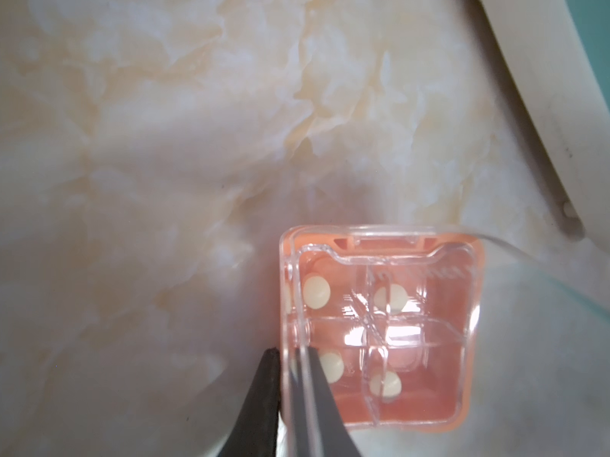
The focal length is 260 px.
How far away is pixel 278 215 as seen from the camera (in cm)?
10.2

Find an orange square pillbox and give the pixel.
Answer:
[431, 337]

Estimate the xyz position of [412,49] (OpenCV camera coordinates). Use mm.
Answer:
(56, -89, 139)

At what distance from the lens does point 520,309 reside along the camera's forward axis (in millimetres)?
165

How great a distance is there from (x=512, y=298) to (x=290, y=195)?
148mm

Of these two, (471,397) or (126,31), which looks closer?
(126,31)

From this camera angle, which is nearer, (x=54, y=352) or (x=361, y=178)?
(x=54, y=352)

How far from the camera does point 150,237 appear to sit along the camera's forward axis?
0.269 ft

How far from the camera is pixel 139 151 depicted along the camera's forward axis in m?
0.082

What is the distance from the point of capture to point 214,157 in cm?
9.2

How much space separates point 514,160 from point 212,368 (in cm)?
20.2

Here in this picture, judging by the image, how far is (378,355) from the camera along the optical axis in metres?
0.100

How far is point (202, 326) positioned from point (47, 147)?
7.2 centimetres

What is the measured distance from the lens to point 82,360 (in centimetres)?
7.2

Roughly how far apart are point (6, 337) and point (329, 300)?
97 millimetres

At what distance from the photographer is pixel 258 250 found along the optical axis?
0.098m

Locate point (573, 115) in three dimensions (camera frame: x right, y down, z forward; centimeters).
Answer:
(15.0, -6.0, 15.6)

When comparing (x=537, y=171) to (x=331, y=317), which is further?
(x=537, y=171)
